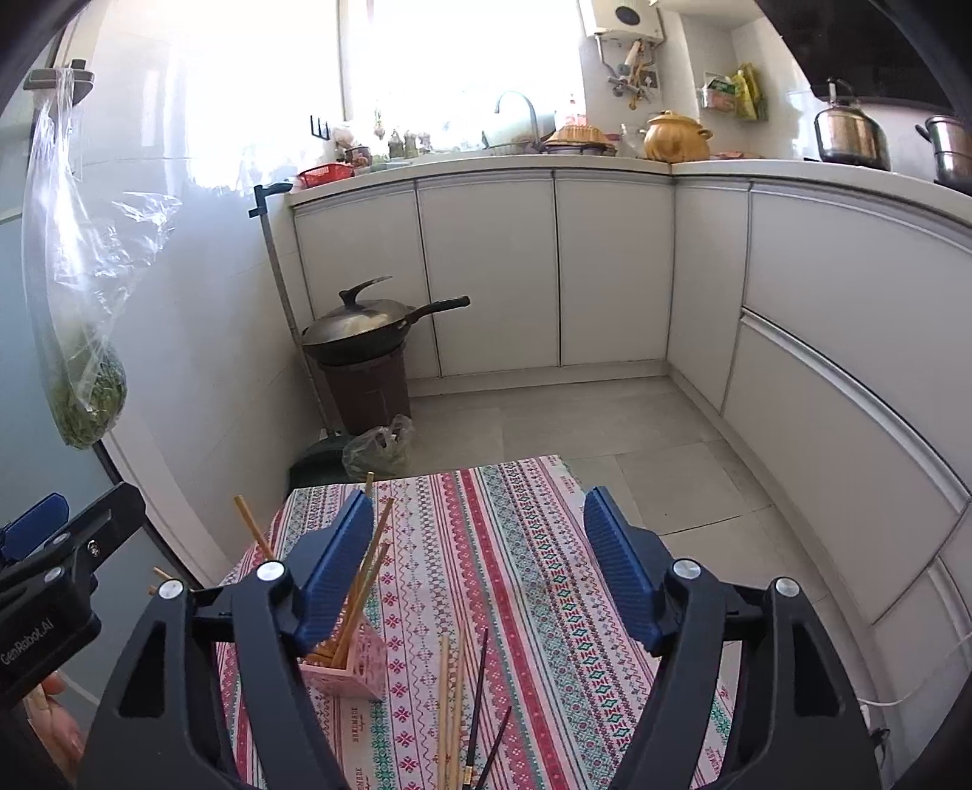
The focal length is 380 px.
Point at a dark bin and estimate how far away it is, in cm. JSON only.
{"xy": [369, 391], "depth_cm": 97.5}
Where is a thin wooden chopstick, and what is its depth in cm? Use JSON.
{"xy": [251, 527], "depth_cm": 27.8}
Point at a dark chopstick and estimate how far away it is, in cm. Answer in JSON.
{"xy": [477, 706], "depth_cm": 26.6}
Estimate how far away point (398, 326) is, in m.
0.897
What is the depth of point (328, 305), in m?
1.117
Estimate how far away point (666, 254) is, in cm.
104.7
